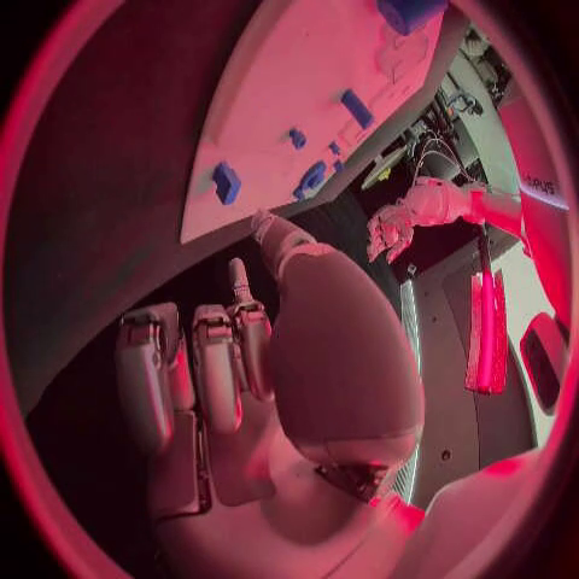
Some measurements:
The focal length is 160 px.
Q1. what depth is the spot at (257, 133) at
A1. 10.3 centimeters

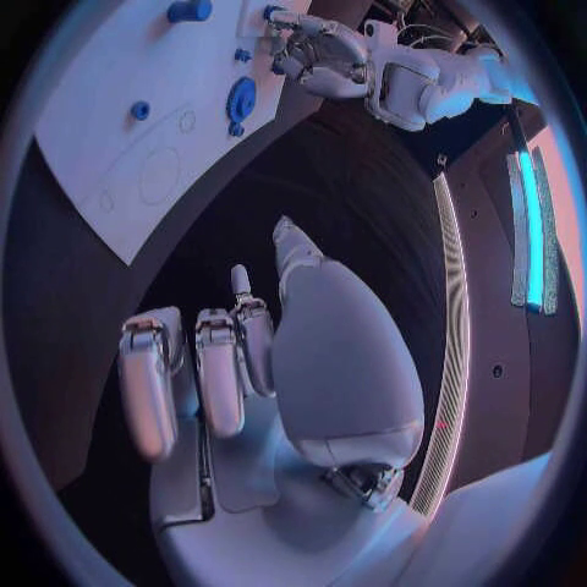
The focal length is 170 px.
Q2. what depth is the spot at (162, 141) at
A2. 11.7 centimeters

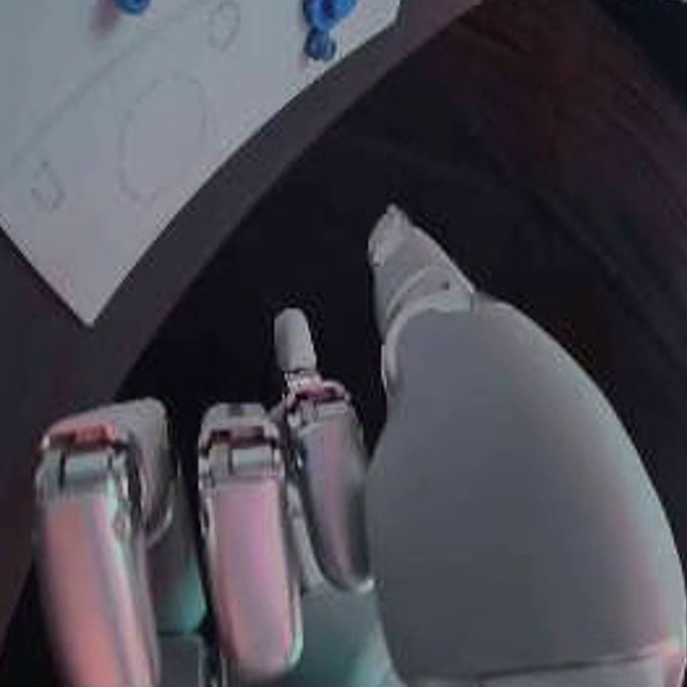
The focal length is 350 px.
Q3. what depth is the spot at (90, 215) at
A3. 16.2 centimeters

